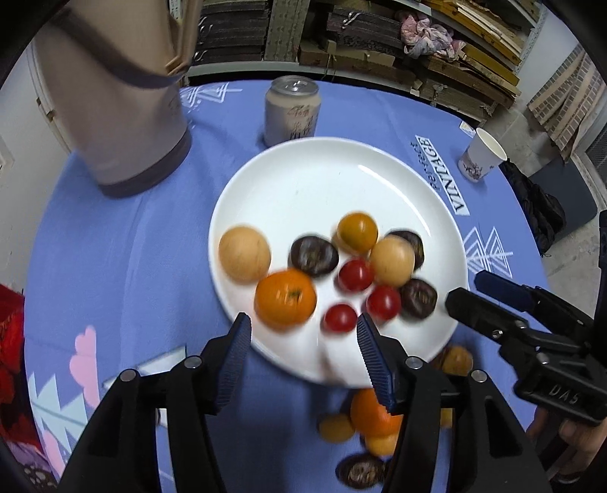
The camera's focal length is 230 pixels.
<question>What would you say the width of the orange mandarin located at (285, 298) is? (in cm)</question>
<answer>about 4.8 centimeters</answer>
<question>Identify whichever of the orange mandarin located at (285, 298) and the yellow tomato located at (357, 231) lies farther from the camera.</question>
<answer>the yellow tomato</answer>
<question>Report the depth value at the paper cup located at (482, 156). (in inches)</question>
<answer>about 10.9 inches</answer>
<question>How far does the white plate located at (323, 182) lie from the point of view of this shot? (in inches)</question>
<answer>about 10.2 inches</answer>
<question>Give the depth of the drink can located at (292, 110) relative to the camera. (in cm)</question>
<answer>about 21.5 centimeters</answer>
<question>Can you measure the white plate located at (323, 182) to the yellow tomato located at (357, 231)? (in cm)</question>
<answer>about 9.1 centimeters</answer>
